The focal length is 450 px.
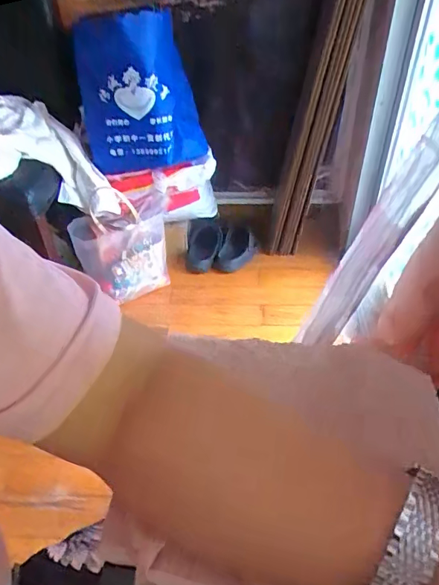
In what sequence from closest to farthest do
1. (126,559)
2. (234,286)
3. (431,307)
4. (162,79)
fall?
(126,559)
(431,307)
(162,79)
(234,286)

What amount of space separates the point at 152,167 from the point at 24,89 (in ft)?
1.658

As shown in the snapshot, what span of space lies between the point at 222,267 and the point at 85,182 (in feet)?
1.798

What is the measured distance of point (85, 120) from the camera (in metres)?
1.314

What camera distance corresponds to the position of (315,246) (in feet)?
6.407

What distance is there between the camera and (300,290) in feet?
4.978

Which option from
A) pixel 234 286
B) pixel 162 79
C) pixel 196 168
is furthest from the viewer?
pixel 234 286

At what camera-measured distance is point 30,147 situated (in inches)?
48.91

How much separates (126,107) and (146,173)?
177mm

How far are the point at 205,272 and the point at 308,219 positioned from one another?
1.821ft

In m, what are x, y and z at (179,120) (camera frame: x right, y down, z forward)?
(-0.112, -0.483, 1.286)

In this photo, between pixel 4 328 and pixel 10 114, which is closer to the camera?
pixel 4 328

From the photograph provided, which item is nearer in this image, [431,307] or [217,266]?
[431,307]

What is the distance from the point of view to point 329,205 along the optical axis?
1730 mm

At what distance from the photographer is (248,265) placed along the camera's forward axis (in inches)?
62.23

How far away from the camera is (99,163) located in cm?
136.8

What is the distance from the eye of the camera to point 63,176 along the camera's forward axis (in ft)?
4.126

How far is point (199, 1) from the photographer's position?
4.220ft

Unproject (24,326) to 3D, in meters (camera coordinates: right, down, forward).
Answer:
(-0.091, 0.016, 0.212)

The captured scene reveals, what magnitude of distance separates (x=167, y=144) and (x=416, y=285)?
0.859 m

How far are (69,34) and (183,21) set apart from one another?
40.4 centimetres

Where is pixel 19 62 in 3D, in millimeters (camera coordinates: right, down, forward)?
(-592, -681, 1357)

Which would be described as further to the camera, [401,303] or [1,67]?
[1,67]
